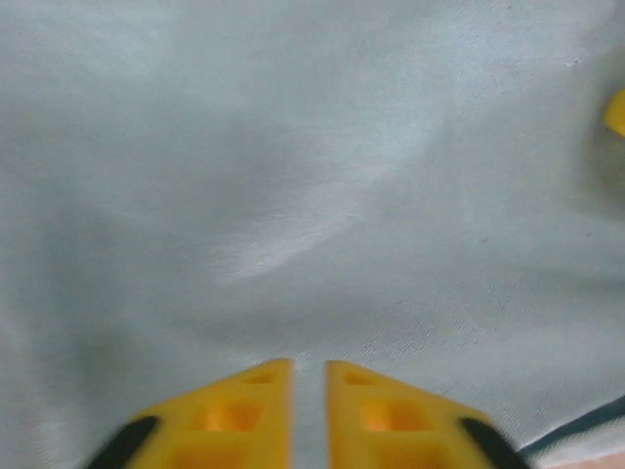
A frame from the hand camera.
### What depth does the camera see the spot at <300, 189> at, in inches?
6.3

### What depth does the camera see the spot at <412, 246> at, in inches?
6.8

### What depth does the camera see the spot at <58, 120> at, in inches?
5.5

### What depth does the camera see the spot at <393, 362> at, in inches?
6.9

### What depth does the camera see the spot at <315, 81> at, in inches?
6.2

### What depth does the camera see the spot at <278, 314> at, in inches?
6.4

